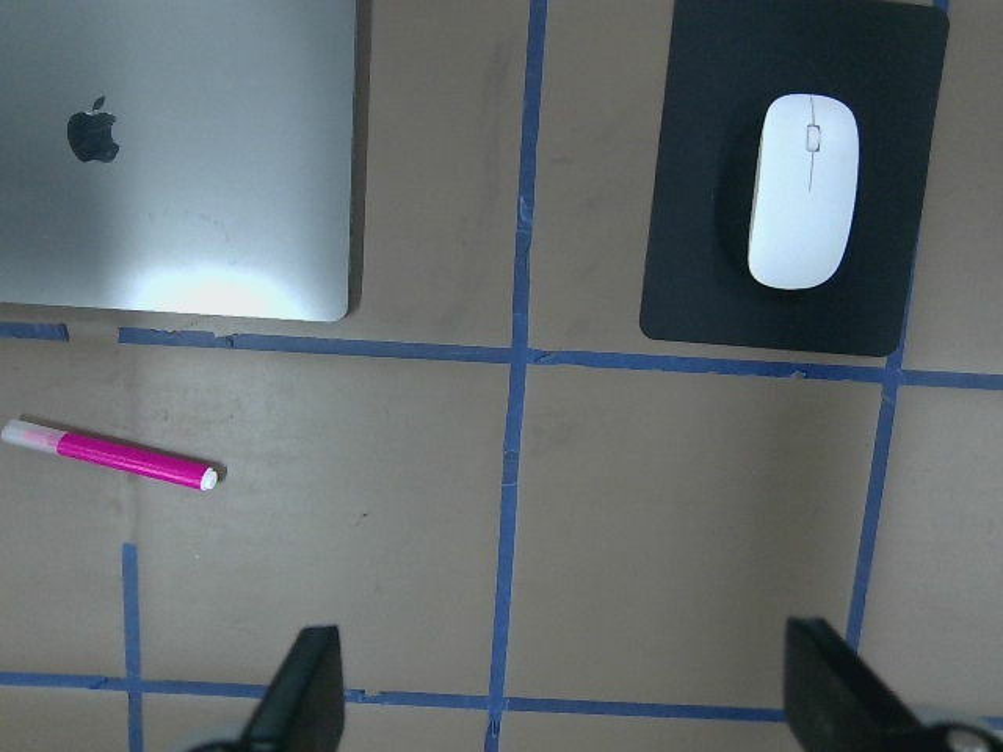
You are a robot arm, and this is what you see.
> If the mouse is tapped gently on its left side as the camera sees it, so it shifts a bit, are the notebook and the mouse further apart or closer together afterwards? Answer in JSON.
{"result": "further apart"}
> With x counting up from the image's left edge, would assigning the mouse's x to the notebook by mistake give an x that is too large or too small? Answer in JSON.
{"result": "too large"}
